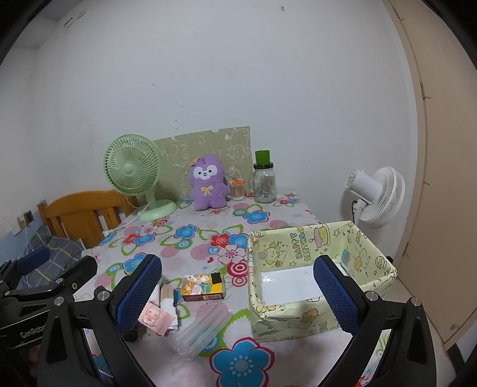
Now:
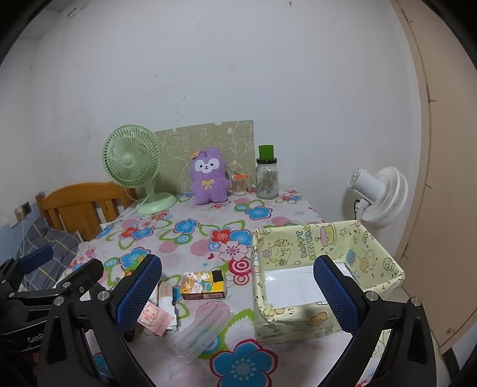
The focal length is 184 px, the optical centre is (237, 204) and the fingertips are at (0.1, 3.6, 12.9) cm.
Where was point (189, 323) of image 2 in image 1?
[190, 323]
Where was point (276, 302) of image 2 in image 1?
[270, 301]
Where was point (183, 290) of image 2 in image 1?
[184, 291]
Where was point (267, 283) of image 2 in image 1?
[264, 283]
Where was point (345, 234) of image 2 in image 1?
[338, 235]
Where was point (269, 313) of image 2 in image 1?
[262, 309]
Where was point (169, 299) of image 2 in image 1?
[170, 300]
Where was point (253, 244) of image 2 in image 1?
[248, 246]
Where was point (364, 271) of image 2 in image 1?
[358, 270]
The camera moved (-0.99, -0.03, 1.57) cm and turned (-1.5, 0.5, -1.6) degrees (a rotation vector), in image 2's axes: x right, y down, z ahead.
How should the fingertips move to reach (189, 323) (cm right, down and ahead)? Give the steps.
Same point in image 1: (190, 323)
Lens distortion: too large to triangulate
Depth by eye ≈ 23.4 cm
Right of the camera ≈ -7.3 cm
Down from the camera ≈ 18.5 cm
From the fingertips = (right, down, depth) - fingertips = (-7.3, 18.5, 23.4) - (0.1, 3.6, 12.9) = (-7.4, 14.9, 10.5) cm
Would the fingertips close on that exact spot? no
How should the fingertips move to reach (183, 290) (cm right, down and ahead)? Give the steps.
Same point in image 1: (184, 291)
Lens distortion: too large to triangulate
Depth by eye ≈ 27.2 cm
Right of the camera ≈ -8.8 cm
Down from the camera ≈ 14.3 cm
From the fingertips = (right, down, depth) - fingertips = (-8.8, 14.3, 27.2) - (0.1, 3.6, 12.9) = (-8.9, 10.7, 14.3) cm
Would the fingertips close on that exact spot? no
